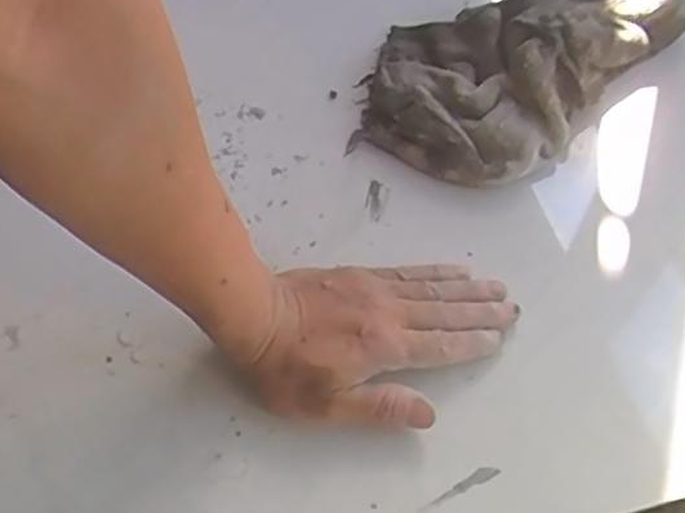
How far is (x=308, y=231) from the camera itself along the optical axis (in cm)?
52.1

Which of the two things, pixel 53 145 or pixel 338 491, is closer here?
pixel 53 145

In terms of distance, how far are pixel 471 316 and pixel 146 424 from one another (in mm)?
213

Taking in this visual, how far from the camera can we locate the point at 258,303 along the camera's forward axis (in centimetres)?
41.7

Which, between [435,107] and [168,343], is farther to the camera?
[435,107]

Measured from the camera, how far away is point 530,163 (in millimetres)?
546

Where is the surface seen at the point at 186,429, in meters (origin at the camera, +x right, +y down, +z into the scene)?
(-0.095, 0.106, 0.456)

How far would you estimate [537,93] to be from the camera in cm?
52.6

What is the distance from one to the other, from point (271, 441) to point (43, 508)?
13.9 cm

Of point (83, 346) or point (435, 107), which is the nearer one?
point (83, 346)

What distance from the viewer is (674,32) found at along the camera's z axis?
23.03 inches

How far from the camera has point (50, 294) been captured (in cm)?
50.3

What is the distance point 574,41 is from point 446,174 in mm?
134

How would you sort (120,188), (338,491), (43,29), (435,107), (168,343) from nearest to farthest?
(43,29) < (120,188) < (338,491) < (168,343) < (435,107)

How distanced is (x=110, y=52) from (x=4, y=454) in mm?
292

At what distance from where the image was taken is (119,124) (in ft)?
0.955

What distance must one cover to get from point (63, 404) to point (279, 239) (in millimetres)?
178

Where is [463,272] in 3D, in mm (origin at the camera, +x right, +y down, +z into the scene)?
(79, 11, 491)

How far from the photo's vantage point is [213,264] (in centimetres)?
37.6

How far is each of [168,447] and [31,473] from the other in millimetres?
84

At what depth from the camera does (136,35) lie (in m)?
0.280

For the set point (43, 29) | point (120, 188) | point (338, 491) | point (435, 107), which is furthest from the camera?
point (435, 107)

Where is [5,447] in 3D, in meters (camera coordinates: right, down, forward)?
(-0.207, 0.118, 0.456)
